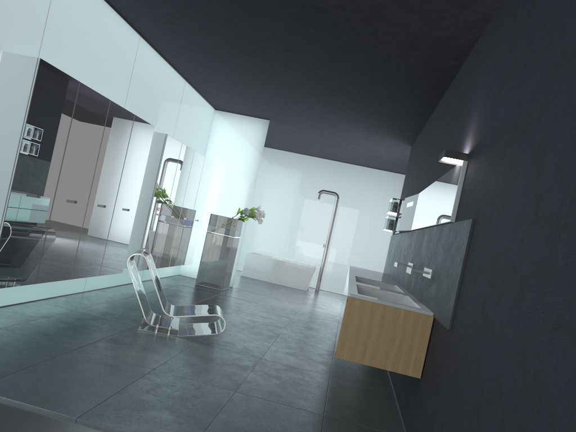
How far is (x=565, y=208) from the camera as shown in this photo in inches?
79.5

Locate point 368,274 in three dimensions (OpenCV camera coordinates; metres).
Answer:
(1.28, 0.76, 7.88)

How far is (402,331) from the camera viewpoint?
4.19 metres

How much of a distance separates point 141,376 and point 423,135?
20.3ft

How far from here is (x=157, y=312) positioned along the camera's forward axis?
6.90 metres

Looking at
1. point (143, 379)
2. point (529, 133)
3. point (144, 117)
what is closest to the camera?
point (529, 133)

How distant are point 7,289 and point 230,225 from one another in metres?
5.12

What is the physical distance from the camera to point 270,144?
14.2 m

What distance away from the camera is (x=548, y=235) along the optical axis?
2138mm

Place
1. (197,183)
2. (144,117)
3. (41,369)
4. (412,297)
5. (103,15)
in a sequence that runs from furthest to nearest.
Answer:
(197,183) → (144,117) → (103,15) → (412,297) → (41,369)

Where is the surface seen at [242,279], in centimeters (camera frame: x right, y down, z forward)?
(-118, 136, 1295)

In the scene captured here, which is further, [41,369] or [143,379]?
[143,379]

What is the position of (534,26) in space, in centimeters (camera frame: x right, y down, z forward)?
(152, -123, 307)

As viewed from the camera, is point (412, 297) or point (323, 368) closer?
point (412, 297)

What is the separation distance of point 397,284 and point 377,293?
1585 mm

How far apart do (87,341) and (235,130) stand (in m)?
6.98

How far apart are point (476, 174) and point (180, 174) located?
6.03 m

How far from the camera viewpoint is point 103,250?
6630 millimetres

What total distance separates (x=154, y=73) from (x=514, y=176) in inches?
254

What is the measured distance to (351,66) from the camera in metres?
6.58

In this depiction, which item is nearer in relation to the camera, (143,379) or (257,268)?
(143,379)

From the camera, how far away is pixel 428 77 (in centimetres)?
637

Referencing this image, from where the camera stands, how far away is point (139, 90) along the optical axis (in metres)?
7.51
